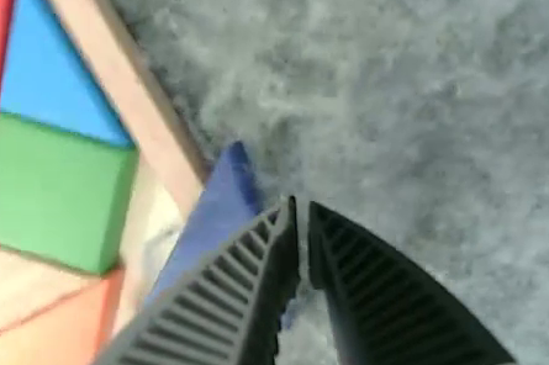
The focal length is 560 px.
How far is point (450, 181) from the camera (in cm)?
13.9
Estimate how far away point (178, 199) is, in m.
0.14
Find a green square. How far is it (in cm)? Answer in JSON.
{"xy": [58, 185], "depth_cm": 14.1}
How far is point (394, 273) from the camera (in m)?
0.10
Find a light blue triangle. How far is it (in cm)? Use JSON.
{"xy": [48, 86], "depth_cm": 13.8}
